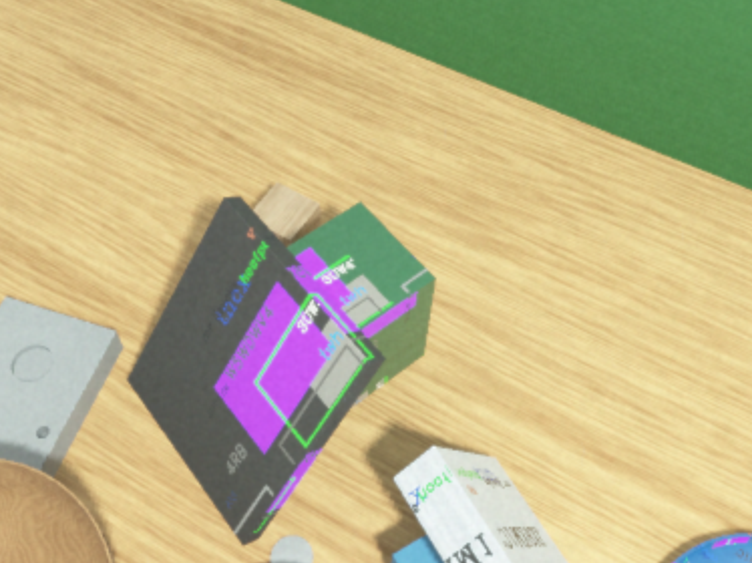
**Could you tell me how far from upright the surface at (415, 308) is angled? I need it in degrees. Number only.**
0

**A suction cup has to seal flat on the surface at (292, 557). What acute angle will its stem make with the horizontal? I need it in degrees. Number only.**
90

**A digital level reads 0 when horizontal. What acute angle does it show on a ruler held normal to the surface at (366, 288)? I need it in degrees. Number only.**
90

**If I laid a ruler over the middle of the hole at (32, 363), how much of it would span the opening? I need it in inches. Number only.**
1

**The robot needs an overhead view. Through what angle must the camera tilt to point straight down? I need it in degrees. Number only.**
32

